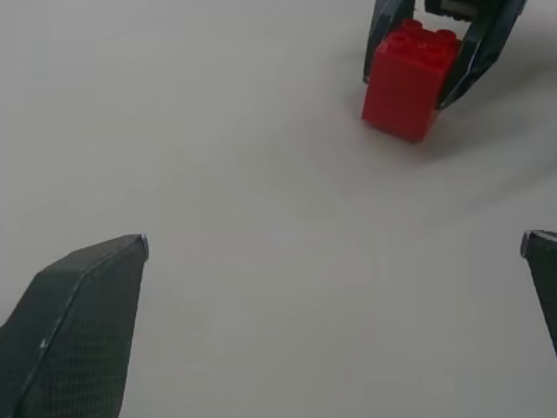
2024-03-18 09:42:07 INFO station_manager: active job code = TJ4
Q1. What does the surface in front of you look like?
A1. It is a plain, smooth, pale grey or whitish surface.

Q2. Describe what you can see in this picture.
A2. A red toy brick with studs on top is held between the dark jaws of another gripper near the top, above a plain pale surface, with my own dark gripper fingers at the left and right edges.

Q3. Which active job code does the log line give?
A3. TJ4

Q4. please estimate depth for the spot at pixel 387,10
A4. 0.249 m

